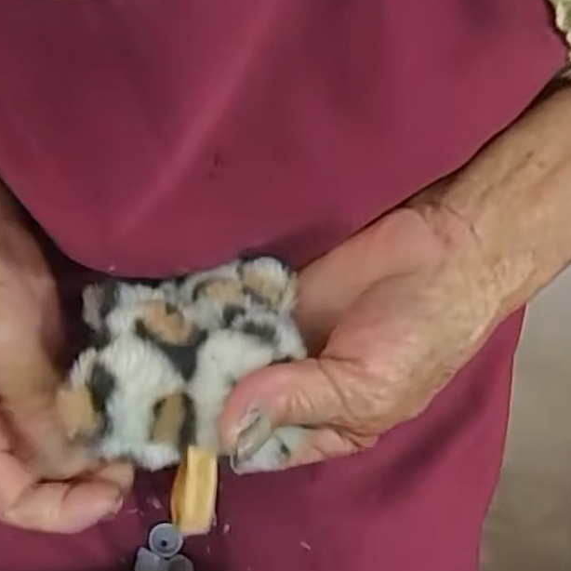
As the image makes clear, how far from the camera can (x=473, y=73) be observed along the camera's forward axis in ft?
0.741

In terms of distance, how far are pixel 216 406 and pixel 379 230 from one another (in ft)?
0.288

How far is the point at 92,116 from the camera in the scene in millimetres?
164

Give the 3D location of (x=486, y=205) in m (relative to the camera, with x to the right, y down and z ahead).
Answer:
(0.068, -0.025, 0.248)

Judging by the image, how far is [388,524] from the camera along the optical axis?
270 mm

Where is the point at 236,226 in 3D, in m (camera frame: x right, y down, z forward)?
(-0.018, -0.019, 0.231)

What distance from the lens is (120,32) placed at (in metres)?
0.141

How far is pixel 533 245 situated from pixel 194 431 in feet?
0.434

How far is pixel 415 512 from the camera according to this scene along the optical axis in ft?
0.915

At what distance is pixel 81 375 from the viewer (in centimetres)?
20.9

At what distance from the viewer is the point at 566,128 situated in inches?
10.40

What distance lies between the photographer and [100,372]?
0.205 meters

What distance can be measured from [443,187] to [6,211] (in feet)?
0.547

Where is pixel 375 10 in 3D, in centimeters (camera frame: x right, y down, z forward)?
(2.1, -6.8, 18.7)

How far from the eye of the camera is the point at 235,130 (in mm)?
204
